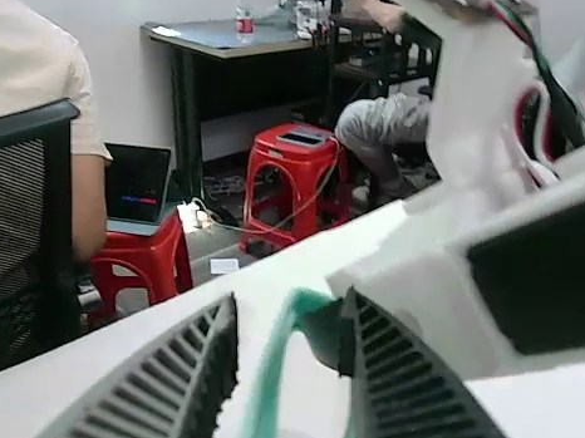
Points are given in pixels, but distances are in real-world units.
Kindly provide the distance between the point at (16, 131) and the point at (231, 175). Answer: 7.6 ft
Next: the point at (215, 270) or the point at (16, 131), which is closer to the camera? Answer: the point at (16, 131)
Can you tell me whether the point at (171, 252) or the point at (224, 239) is closer to the camera? Answer: the point at (171, 252)
Who's closer to the camera, the point at (114, 74) or the point at (231, 175)? Answer: the point at (114, 74)
What is the depth value of the point at (163, 251)? Answer: 4.6 ft
Quick check: how far is the point at (224, 239) from the point at (171, 252)? Answer: 2.8 ft
Estimate, in the real 3D scene, the distance from the point at (114, 74) to the point at (215, 270). Answer: 3.5 ft
